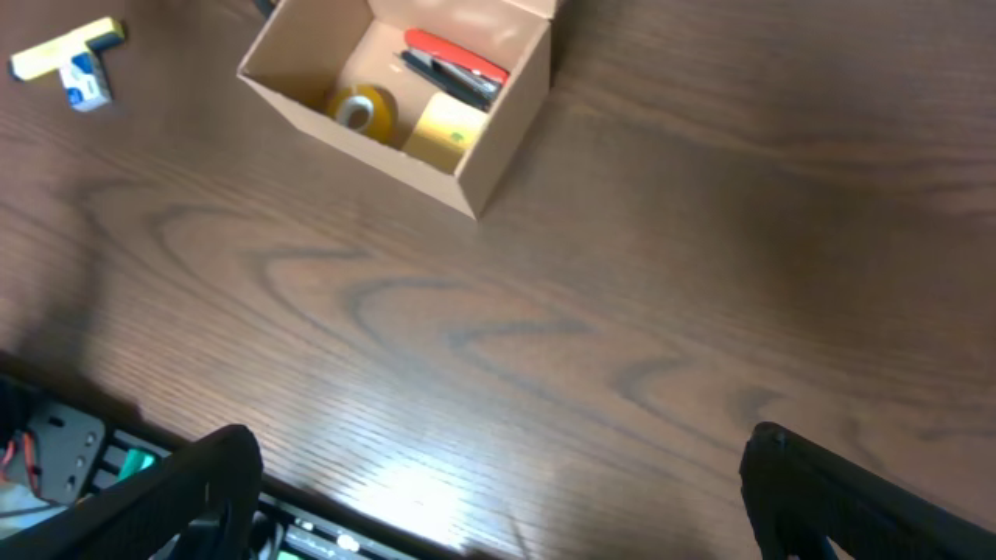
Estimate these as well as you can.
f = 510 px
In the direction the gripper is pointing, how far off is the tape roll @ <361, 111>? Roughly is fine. around 0.41 meters
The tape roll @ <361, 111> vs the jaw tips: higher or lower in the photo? higher
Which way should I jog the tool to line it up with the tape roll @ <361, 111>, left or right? left
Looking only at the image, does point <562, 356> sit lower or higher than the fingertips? higher
